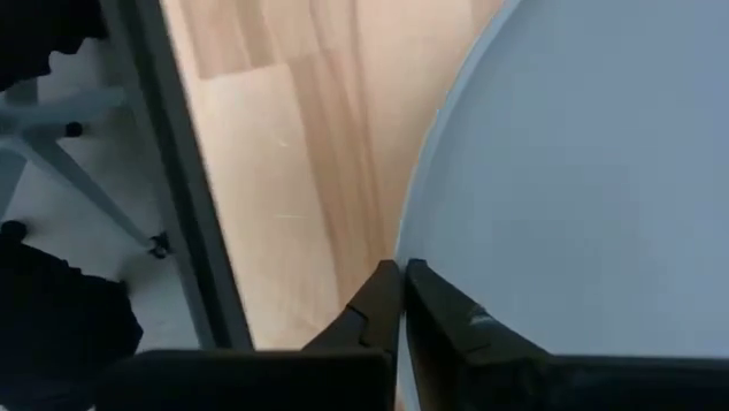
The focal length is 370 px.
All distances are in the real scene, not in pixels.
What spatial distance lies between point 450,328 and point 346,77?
0.279 ft

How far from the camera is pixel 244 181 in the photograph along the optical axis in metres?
0.127

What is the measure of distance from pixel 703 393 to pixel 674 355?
121 mm

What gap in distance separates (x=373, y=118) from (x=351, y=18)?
31mm

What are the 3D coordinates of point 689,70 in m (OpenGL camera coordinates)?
(0.097, 0.040, -0.110)

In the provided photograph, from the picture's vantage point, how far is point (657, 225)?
11.9cm

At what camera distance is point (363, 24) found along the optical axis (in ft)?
0.381

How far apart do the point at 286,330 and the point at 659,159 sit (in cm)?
13.6

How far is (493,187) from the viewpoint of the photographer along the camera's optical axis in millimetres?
115

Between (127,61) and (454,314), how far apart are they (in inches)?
5.11

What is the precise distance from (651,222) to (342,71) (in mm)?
111

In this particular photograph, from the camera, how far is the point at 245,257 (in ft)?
0.430

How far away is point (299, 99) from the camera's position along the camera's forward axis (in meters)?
0.121

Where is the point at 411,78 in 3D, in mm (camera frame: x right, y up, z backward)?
(15, 40, -118)

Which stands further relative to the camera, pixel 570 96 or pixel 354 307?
pixel 570 96

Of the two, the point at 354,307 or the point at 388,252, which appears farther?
the point at 388,252

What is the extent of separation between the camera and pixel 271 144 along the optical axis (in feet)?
0.407

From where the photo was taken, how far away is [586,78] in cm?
11.0

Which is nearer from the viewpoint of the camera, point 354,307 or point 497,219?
point 354,307

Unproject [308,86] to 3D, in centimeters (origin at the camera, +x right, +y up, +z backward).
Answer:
(-1.8, 3.8, -12.0)

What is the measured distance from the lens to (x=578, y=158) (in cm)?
11.5
